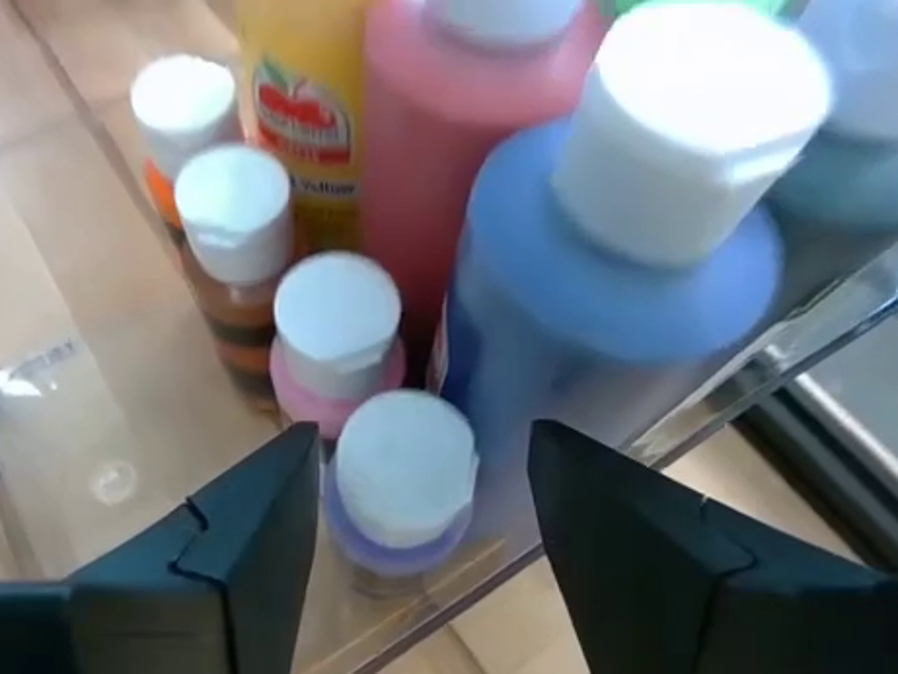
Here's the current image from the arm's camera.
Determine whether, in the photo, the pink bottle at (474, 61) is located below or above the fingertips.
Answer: above
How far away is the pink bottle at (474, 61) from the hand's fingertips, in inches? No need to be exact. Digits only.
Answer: 3
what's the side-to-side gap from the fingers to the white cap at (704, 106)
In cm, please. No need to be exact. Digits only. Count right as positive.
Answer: 3
